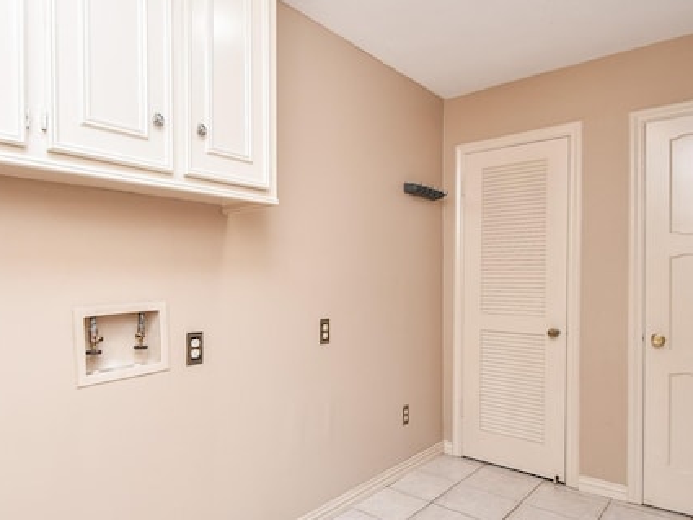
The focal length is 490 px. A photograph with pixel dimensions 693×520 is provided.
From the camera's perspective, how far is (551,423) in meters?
3.12

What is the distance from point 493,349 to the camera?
10.9 feet

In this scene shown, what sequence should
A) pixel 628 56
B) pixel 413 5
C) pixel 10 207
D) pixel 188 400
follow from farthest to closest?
pixel 628 56 → pixel 413 5 → pixel 188 400 → pixel 10 207

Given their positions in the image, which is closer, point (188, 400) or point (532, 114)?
point (188, 400)

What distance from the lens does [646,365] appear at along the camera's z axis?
114 inches

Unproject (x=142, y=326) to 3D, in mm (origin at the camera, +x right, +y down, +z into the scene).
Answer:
(-735, 241, 1652)

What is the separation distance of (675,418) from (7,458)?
10.3ft

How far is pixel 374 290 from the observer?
9.36 feet

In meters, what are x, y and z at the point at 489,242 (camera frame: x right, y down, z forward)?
(0.92, -0.11, 3.36)

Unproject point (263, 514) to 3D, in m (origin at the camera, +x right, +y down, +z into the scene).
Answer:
(-0.38, 1.15, 2.09)

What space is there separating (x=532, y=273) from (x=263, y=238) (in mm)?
1861

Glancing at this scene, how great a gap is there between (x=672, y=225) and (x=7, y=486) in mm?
3224

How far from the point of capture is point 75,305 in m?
1.45

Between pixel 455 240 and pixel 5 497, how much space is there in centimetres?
291

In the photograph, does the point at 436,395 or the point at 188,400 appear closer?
the point at 188,400

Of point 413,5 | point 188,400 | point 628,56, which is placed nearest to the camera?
point 188,400

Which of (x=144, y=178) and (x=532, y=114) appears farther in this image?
(x=532, y=114)

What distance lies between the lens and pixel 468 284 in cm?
343

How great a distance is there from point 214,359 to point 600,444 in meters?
2.36

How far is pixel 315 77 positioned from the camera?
2.45 meters

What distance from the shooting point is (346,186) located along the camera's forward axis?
2642mm

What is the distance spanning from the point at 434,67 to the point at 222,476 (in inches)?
100

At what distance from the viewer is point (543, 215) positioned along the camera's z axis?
319 cm
